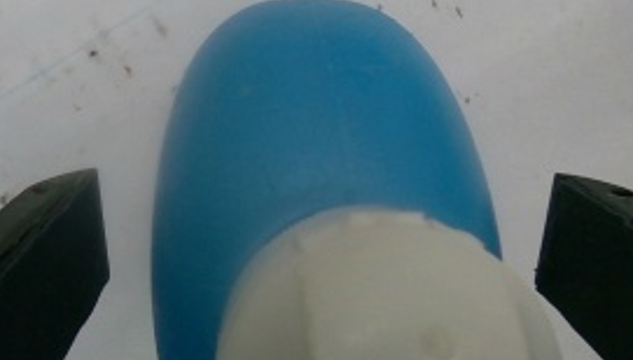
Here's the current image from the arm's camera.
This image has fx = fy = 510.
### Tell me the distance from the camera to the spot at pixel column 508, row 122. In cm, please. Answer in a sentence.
By my estimate, the spot at pixel column 508, row 122 is 24.9 centimeters from the camera.

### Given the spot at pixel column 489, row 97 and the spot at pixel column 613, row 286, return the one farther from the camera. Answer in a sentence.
Comparing the spot at pixel column 613, row 286 and the spot at pixel column 489, row 97, the more distant object is the spot at pixel column 489, row 97.

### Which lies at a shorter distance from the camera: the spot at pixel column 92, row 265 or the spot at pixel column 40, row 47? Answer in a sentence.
Of the spot at pixel column 40, row 47 and the spot at pixel column 92, row 265, the one nearer the lens is the spot at pixel column 92, row 265.

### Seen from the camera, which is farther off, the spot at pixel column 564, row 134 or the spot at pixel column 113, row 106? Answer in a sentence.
Between the spot at pixel column 564, row 134 and the spot at pixel column 113, row 106, the more distant from the lens is the spot at pixel column 564, row 134.

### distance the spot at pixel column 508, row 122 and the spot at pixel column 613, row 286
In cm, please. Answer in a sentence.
The 3D distance between the spot at pixel column 508, row 122 and the spot at pixel column 613, row 286 comes to 17.6 centimeters.

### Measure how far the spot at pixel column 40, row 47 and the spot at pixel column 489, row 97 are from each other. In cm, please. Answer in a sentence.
The spot at pixel column 40, row 47 and the spot at pixel column 489, row 97 are 20.6 centimeters apart.

